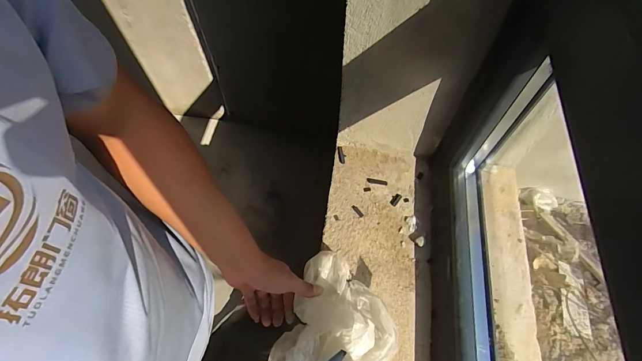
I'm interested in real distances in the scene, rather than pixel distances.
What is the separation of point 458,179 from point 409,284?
21.2 cm

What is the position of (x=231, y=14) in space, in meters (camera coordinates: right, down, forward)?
(-0.310, -0.579, 1.170)

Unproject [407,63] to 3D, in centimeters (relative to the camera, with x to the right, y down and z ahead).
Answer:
(13.4, -18.1, 52.2)

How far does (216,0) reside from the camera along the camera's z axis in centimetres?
114.5

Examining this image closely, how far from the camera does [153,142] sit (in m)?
0.37

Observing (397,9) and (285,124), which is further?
(285,124)

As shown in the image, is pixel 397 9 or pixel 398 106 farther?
pixel 398 106

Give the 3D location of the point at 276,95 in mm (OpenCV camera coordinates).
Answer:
(-196, -378, 1493)

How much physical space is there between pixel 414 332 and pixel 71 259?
510 mm

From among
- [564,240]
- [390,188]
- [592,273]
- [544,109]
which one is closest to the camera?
[544,109]

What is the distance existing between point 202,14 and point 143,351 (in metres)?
1.25

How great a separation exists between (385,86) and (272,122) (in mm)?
1124

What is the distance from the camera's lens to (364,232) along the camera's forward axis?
0.65 metres

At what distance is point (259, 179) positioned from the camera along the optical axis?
5.866ft

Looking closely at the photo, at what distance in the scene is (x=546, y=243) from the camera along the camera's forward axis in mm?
1499

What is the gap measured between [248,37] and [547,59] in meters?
1.06

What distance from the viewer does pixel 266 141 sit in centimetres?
170.2

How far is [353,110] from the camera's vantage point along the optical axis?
63.2 centimetres

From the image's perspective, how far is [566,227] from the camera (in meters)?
1.72

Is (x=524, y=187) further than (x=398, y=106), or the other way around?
(x=524, y=187)

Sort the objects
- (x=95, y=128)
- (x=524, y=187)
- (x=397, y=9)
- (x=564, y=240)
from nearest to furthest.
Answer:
(x=95, y=128) < (x=397, y=9) < (x=564, y=240) < (x=524, y=187)

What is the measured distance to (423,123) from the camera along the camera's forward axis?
0.63 metres

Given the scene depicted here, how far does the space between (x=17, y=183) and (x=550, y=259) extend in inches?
66.30
